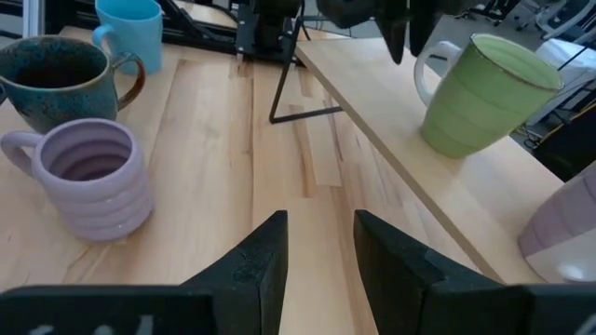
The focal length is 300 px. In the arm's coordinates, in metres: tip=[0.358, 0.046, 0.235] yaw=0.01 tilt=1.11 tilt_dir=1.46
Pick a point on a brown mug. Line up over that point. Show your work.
Brown mug: at (60, 79)
Going straight down, the gripper lands: below the picture
Error right in the picture: about -0.261 m
Error up in the picture: about 0.263 m
Picture right, in the arm's axes = (cos(yaw), sin(yaw)) = (cos(0.01), sin(0.01)) = (1.000, 0.010)
Picture up, in the arm's axes = (-sin(yaw), cos(yaw)) = (-0.010, 1.000)
Move = error right * picture right + error up * picture up = -0.261 * (1.000, 0.010) + 0.263 * (-0.010, 1.000) = (-0.264, 0.260) m
Target = tip + move = (0.358, 0.046) + (-0.264, 0.260) = (0.094, 0.306) m
Distance to move = sqrt((-0.264)^2 + 0.260^2) = 0.371 m
Lined up before moving (within 0.02 m)? 0.371 >= 0.02, so no
